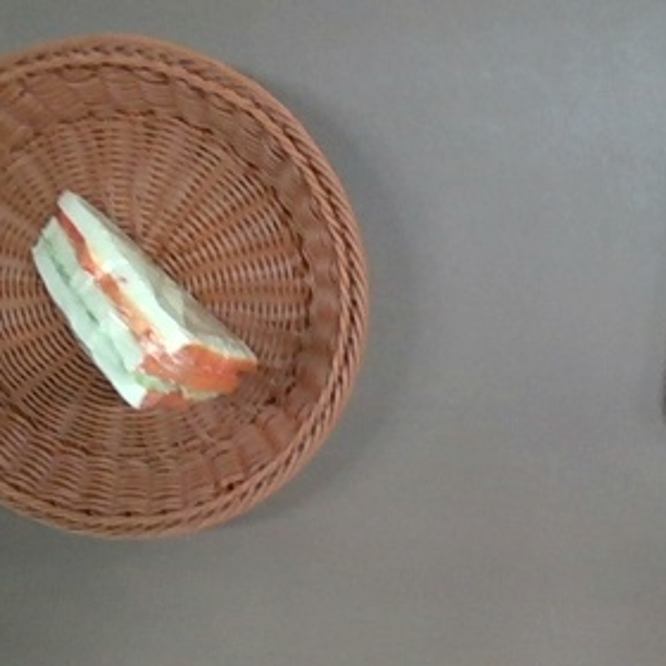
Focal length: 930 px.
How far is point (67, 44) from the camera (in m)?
0.51
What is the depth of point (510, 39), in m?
0.56
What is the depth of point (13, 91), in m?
0.52
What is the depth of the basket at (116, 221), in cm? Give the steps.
Real span ≈ 29.3 cm
Endpoints: (116, 36), (116, 536)
Span in pixels = 536 - 36 = 500 px
Depth = focal length · real span / span in pixels = 930 · 29.3 / 500 = 54.5 cm
